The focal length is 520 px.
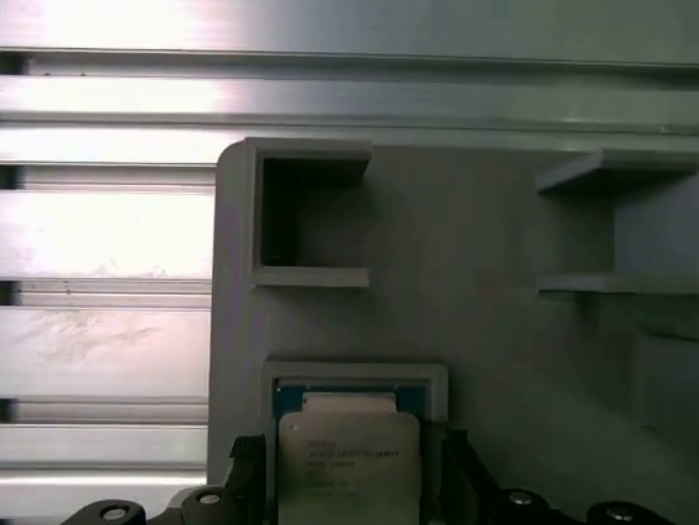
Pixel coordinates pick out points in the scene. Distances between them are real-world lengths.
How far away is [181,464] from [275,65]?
0.14m

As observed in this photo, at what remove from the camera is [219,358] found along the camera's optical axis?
16.6 centimetres

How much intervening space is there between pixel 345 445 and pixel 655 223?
114 mm

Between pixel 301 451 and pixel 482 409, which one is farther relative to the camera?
pixel 482 409

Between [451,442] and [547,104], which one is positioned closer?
[451,442]

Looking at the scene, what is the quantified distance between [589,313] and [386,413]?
0.255 feet

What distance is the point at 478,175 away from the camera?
17.5 centimetres

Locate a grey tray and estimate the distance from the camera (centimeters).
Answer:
(492, 310), 17.3 centimeters

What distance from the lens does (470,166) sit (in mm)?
175

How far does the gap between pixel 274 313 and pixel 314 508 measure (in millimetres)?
60

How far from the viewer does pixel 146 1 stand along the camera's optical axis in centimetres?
17.4

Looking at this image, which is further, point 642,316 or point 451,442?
point 642,316

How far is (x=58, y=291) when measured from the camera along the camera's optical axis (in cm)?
17.1

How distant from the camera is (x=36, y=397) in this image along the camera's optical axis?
0.555ft

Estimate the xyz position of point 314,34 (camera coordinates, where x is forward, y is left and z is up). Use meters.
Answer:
(0.179, 0.012, 0.081)

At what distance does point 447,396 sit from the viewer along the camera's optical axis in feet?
0.56

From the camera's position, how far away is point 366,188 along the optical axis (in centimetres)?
17.1

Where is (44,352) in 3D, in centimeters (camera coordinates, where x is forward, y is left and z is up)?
(16.9, 10.4, -3.1)
